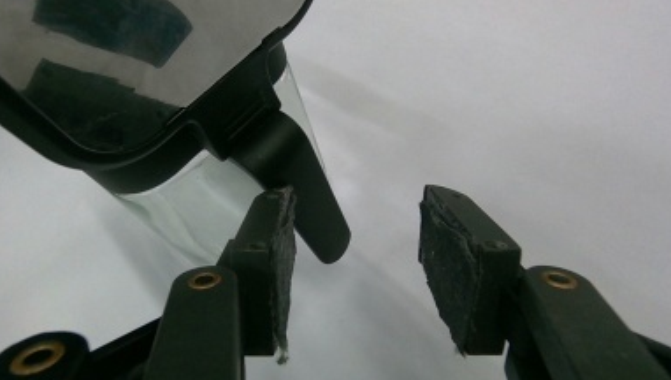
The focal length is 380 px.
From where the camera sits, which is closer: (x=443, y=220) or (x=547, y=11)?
(x=443, y=220)

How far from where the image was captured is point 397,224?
0.160 meters

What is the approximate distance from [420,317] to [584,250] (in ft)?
0.211

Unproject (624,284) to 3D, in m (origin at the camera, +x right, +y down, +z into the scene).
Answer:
(0.098, 0.032, 0.131)

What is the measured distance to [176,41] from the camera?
7.5 cm

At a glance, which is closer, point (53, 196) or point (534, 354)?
point (534, 354)

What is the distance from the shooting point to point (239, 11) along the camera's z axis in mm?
80

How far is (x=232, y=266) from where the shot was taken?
0.069 meters

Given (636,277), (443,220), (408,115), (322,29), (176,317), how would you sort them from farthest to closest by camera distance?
(322,29), (408,115), (636,277), (443,220), (176,317)

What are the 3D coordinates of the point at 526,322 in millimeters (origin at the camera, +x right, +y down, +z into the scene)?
(33, 23, 66)

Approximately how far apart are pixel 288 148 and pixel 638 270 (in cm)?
12.7

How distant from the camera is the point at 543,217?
0.150 meters

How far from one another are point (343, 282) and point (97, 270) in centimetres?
11.8

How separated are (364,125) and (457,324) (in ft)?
0.429

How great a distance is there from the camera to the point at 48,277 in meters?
0.180

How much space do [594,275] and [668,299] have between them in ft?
0.068

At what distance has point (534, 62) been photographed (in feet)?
0.650

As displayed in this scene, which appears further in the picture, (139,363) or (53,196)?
(53,196)

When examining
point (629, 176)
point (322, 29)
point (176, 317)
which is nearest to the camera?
point (176, 317)

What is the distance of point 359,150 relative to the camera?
187mm

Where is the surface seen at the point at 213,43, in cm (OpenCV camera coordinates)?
(-2.6, -3.1, 8.1)

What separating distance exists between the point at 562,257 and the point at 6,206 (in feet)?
0.929

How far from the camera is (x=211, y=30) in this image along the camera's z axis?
7.9cm
